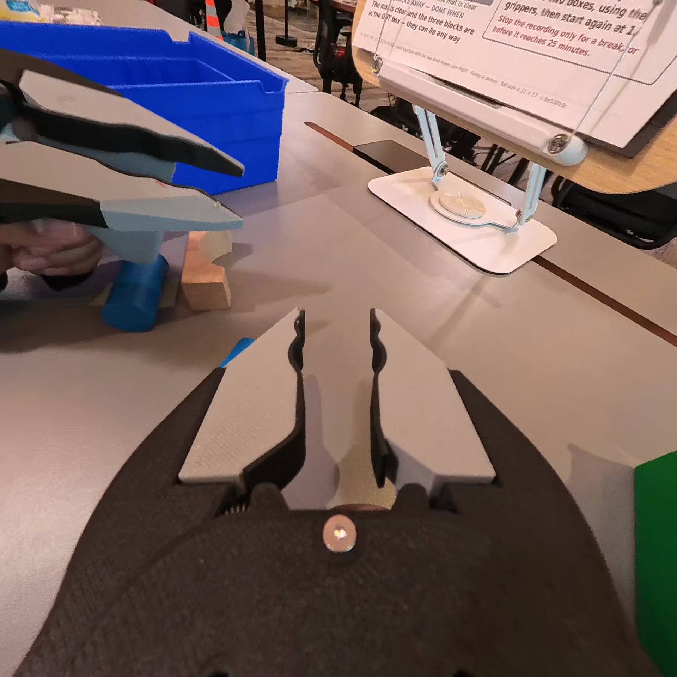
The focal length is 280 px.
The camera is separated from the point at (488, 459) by 0.066 m.
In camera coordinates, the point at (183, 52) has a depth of 0.374 m.
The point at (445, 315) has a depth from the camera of 0.261 m.
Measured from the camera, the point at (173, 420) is 0.075 m away.
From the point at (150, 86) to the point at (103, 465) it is 0.279 m.
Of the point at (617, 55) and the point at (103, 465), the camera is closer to the point at (103, 465).
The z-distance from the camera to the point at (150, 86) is 0.225 m.
